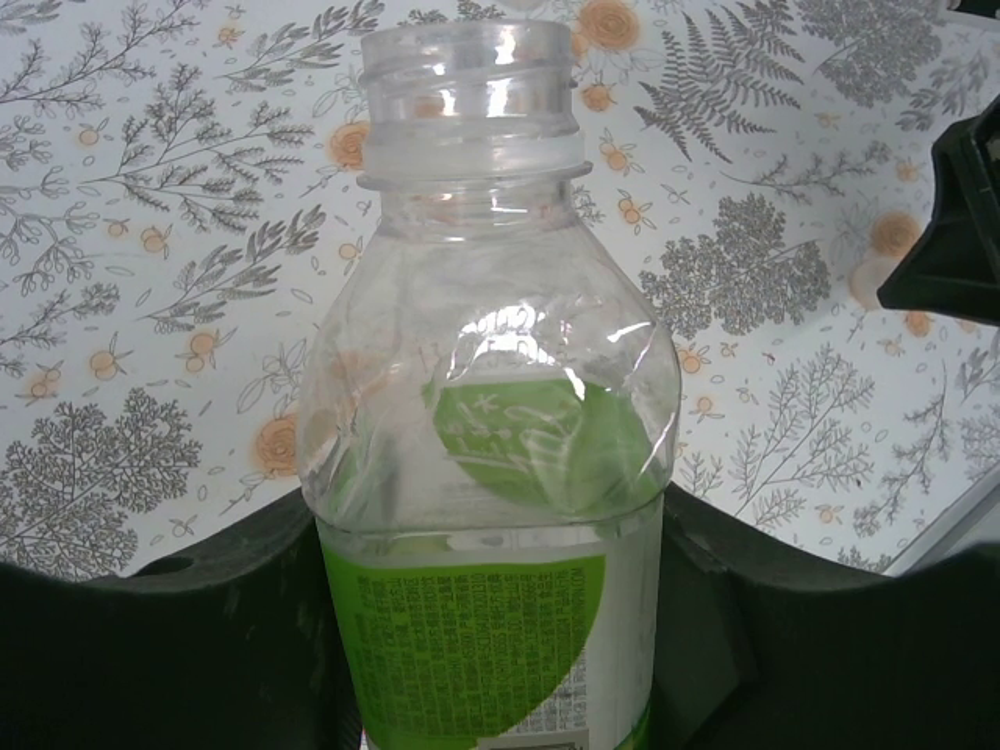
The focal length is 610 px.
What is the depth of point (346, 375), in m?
0.084
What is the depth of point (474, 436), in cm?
7.8
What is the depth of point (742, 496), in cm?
34.8
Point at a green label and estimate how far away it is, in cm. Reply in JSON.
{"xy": [457, 649], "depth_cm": 8.2}
